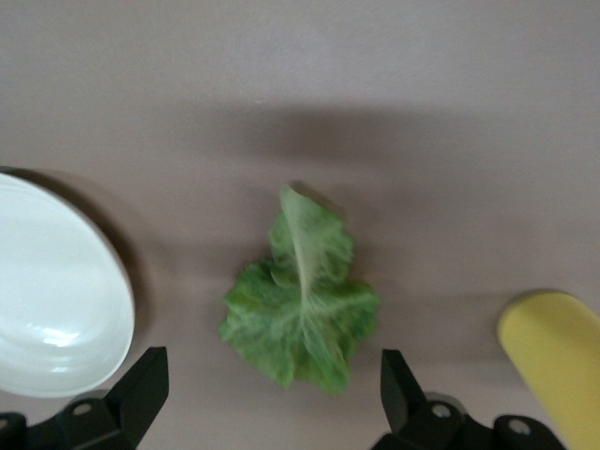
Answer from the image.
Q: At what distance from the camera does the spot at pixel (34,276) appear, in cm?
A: In camera coordinates, the spot at pixel (34,276) has a depth of 29.0 centimeters.
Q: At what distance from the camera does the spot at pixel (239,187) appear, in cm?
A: In camera coordinates, the spot at pixel (239,187) has a depth of 25.4 centimeters.
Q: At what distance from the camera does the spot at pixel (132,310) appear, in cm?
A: In camera coordinates, the spot at pixel (132,310) has a depth of 27.2 centimeters.
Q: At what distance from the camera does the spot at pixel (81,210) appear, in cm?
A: In camera coordinates, the spot at pixel (81,210) has a depth of 27.0 centimeters.
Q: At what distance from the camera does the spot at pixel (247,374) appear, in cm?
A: In camera coordinates, the spot at pixel (247,374) has a depth of 31.4 centimeters.
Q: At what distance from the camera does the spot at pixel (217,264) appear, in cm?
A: In camera coordinates, the spot at pixel (217,264) has a depth of 27.8 centimeters.
